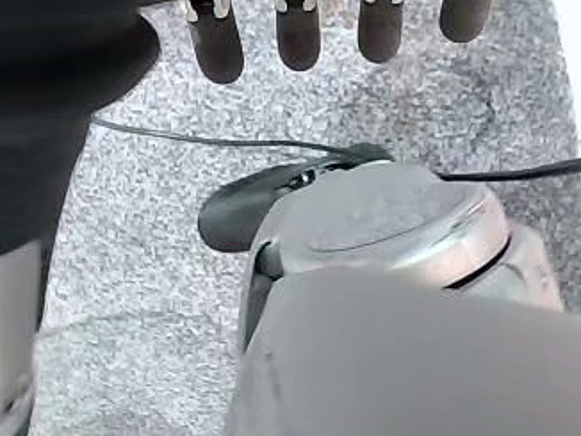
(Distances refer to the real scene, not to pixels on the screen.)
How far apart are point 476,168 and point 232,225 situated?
24.6cm

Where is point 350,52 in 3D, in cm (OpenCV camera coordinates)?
(5.8, -15.9, 52.8)

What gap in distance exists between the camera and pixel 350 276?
139 mm

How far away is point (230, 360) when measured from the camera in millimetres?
579

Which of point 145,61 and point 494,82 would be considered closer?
point 145,61

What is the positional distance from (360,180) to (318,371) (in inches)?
4.64

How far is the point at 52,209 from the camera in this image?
75 millimetres

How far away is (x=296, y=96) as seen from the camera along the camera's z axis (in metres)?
0.539

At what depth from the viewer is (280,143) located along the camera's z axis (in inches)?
21.51

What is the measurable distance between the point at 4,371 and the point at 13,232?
0.98 inches

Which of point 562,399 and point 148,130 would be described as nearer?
point 562,399

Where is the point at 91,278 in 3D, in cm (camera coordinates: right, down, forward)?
(-19.4, 5.9, 57.4)

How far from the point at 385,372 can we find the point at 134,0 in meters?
0.082

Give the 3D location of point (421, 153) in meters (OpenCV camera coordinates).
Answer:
(0.130, -0.063, 0.544)

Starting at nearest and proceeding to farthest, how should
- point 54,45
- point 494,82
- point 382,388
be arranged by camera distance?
point 54,45
point 382,388
point 494,82

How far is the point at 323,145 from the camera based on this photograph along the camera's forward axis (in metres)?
0.546

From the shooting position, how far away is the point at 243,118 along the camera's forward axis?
0.547m

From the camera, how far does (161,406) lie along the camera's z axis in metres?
0.593

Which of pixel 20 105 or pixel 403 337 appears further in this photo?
pixel 403 337

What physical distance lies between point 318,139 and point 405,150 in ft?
0.285

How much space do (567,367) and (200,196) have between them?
0.448 m

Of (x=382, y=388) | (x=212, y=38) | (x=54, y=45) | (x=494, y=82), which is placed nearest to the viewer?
(x=54, y=45)

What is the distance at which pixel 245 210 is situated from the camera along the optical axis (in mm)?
534
